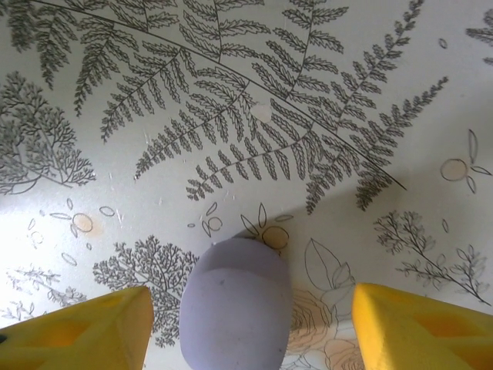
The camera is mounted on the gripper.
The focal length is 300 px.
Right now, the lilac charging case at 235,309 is 1.2 cm from the gripper tips.
